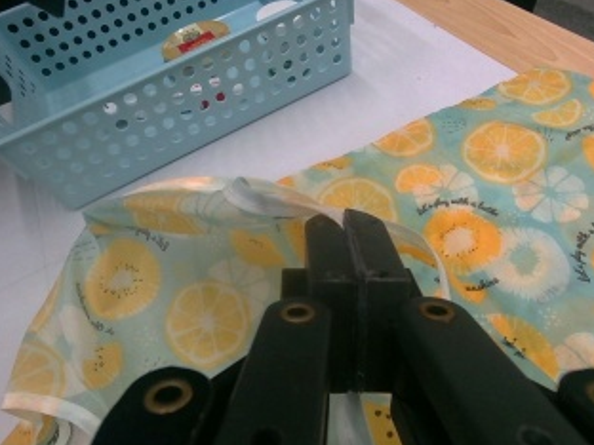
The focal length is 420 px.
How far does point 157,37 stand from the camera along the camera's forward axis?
453mm

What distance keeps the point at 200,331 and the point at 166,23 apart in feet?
1.19

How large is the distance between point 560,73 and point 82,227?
0.38m

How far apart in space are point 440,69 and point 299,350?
1.132 ft

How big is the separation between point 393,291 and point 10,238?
35.2cm

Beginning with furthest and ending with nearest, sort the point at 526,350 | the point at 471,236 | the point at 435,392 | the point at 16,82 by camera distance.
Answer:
the point at 16,82 > the point at 471,236 > the point at 526,350 > the point at 435,392

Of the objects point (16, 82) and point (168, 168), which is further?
point (16, 82)

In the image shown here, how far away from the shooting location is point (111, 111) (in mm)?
285

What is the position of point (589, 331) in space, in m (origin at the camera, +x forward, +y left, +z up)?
(0.208, -0.150, -0.056)

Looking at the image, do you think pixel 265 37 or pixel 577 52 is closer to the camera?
pixel 265 37

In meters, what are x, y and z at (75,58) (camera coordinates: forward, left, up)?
(0.435, 0.233, 0.173)

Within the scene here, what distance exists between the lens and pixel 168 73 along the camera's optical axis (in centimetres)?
28.4

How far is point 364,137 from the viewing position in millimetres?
321

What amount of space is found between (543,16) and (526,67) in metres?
1.33

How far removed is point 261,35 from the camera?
29.9 cm

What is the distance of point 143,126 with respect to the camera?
30.5cm

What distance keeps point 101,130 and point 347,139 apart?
0.589 ft

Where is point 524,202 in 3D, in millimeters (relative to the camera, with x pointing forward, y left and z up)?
(257, -143, 13)

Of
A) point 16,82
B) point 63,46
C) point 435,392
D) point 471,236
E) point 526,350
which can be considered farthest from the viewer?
point 63,46

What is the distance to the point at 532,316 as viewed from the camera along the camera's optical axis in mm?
219

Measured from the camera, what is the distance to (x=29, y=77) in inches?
16.41

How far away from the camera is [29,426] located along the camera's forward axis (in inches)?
9.25

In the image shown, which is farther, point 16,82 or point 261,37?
point 16,82
